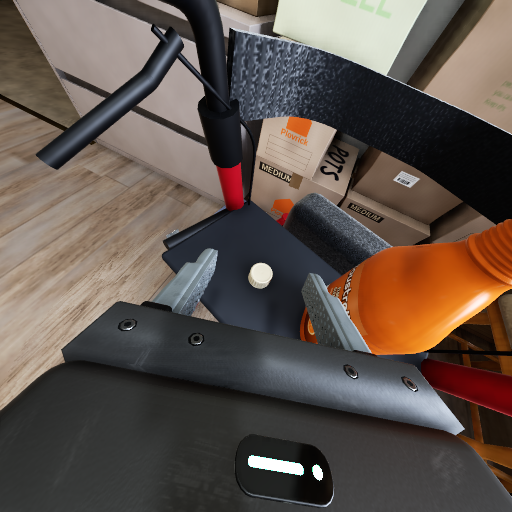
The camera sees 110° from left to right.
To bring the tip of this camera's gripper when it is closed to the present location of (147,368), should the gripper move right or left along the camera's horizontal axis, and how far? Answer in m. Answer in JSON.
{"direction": "left", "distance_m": 0.032}

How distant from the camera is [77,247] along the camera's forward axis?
843mm

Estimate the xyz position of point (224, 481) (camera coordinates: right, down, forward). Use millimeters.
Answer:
(-5, 39, 31)

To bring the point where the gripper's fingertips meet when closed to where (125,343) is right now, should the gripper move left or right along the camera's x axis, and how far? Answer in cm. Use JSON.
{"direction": "left", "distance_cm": 4.0}

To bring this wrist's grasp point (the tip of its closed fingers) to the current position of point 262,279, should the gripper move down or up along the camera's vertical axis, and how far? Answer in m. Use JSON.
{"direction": "down", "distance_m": 0.025}

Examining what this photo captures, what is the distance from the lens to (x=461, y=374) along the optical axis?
0.782 feet

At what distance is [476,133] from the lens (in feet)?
0.82

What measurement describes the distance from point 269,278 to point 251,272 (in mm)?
32

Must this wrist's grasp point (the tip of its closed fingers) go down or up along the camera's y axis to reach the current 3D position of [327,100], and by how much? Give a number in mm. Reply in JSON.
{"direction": "up", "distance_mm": 273}

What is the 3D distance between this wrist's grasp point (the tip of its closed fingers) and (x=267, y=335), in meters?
0.09

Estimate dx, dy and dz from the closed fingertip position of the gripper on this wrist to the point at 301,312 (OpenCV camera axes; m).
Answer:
(0.072, 0.082, 0.152)

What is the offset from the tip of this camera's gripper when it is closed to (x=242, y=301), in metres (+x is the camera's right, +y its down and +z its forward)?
(-0.027, 0.062, 0.144)

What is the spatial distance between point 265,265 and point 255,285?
0.125 ft

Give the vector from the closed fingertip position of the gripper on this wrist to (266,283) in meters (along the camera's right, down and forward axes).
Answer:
(0.013, 0.032, 0.146)

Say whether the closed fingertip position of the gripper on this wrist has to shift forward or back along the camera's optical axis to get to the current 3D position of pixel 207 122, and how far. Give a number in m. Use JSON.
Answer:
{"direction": "forward", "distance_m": 0.066}

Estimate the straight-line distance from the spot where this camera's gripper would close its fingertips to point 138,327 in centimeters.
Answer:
10.6

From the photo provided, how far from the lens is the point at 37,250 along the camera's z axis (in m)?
0.81

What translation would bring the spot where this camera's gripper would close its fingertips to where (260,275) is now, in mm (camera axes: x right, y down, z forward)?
(3, 19, 146)

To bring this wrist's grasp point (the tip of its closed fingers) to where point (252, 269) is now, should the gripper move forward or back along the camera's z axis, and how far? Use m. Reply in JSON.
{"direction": "forward", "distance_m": 0.149}

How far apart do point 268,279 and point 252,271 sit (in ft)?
0.10
